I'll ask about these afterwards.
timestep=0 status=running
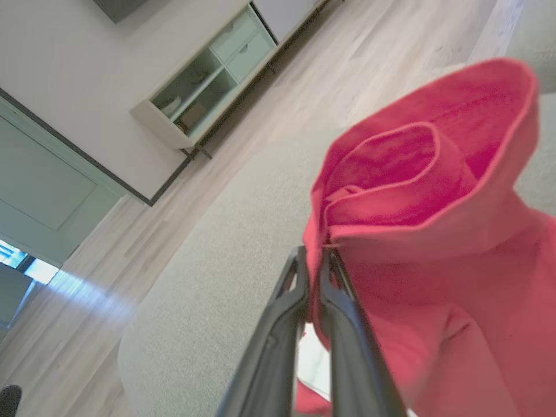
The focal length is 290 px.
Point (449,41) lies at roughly 1.12m from the camera.
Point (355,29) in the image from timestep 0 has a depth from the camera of 1.90m.
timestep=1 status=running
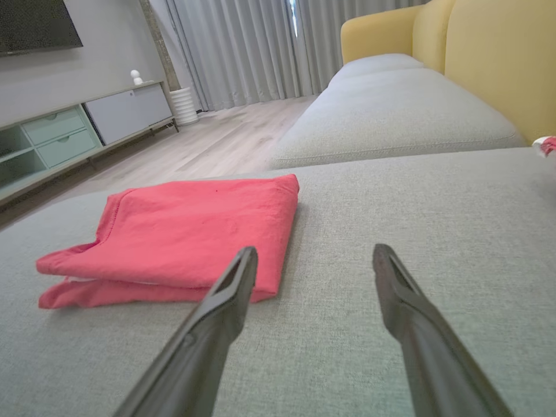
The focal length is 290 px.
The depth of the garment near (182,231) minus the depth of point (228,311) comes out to 0.18m.
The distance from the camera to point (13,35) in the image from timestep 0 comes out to 1.61m.
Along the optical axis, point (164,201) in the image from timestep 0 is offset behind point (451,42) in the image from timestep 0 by 1.00m.
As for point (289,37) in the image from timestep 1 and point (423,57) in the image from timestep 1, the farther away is point (289,37) in the image from timestep 1.
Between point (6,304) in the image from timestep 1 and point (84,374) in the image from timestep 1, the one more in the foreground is point (84,374) in the image from timestep 1.
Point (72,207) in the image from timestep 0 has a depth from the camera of 2.38m.
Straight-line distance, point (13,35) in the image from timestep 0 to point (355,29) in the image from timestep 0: 1.92m.
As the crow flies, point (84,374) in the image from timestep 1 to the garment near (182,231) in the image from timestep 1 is 0.12m.
